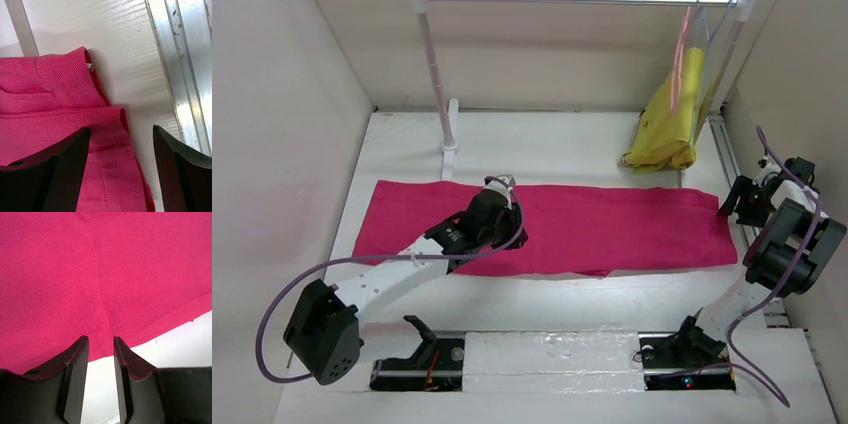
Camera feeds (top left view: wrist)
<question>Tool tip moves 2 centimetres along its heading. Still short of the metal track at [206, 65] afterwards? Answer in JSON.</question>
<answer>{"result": true}</answer>
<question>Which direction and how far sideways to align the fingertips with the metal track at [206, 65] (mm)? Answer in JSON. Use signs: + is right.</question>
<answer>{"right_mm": 76}</answer>
